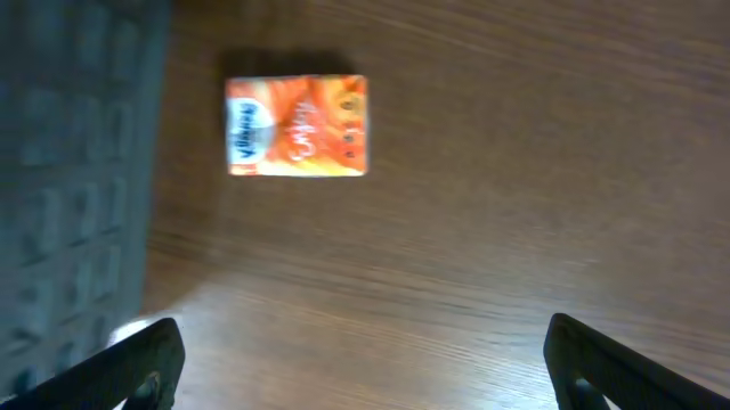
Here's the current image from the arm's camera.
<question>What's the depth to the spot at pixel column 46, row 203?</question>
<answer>14.1 centimetres from the camera.</answer>
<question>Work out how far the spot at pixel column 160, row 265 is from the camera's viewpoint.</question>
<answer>About 24.1 centimetres from the camera.</answer>
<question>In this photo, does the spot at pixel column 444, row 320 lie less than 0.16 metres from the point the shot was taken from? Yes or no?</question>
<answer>No</answer>
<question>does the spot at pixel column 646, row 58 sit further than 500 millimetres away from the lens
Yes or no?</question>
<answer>No</answer>
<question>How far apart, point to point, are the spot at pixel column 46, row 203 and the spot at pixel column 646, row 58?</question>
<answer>29.9 centimetres</answer>
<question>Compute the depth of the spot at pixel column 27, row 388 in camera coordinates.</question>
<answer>Approximately 15.0 centimetres.</answer>
